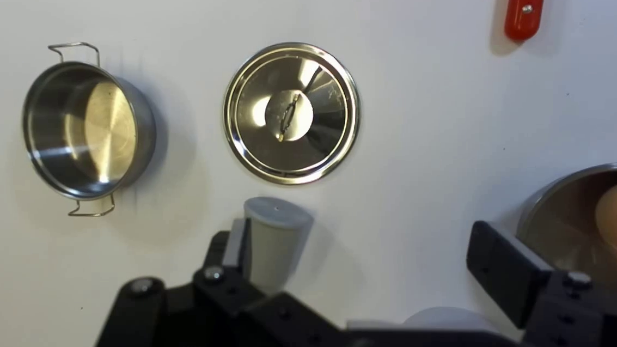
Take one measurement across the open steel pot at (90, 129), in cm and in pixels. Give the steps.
Real span: about 9.7 cm
Opposite edges: (36, 172), (126, 82)
Apparent span = sqrt((126 - 36)^2 + (172 - 82)^2) = 127 px
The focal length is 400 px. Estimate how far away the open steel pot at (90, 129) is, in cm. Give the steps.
Distance from the camera = focal length * real span / apparent span = 400 * 9.7 / 127 = 30.6 cm
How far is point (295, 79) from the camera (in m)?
0.279
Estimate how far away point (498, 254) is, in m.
0.141
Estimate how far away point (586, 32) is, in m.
0.237
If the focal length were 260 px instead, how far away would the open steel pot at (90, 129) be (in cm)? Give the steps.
Distance from the camera = focal length * real span / apparent span = 260 * 9.7 / 127 = 19.9 cm
